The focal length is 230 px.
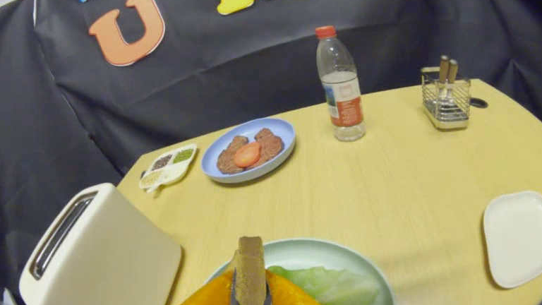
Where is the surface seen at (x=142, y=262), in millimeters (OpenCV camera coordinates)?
(-146, 142, 199)

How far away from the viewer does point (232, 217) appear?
13.09 inches

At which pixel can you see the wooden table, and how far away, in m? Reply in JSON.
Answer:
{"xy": [396, 186], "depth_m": 0.282}

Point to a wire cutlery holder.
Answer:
(446, 98)

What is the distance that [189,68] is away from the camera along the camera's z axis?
26.28 inches

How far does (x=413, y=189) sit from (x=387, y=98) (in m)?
0.36

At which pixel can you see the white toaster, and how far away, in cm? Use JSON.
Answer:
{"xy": [106, 264], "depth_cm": 15.3}

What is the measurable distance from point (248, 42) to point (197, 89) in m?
0.24

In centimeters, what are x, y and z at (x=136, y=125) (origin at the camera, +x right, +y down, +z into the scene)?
(-51.4, -13.1, 76.4)

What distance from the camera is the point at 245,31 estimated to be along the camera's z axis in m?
0.60

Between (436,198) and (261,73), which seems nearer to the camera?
(436,198)

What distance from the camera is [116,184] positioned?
824mm

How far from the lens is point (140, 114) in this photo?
74.1 cm

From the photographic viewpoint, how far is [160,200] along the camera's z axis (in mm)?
436

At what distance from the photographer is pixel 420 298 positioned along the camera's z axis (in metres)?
0.14

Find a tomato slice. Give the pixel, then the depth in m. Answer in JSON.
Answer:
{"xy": [249, 150], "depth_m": 0.447}

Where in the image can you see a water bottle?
(341, 85)

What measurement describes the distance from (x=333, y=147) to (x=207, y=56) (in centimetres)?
51.8

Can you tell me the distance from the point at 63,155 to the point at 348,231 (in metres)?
1.01

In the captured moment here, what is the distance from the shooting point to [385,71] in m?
0.62

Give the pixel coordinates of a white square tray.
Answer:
[519,237]

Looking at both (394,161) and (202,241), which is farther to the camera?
(394,161)

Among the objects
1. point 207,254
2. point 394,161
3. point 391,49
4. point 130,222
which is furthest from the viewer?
point 391,49
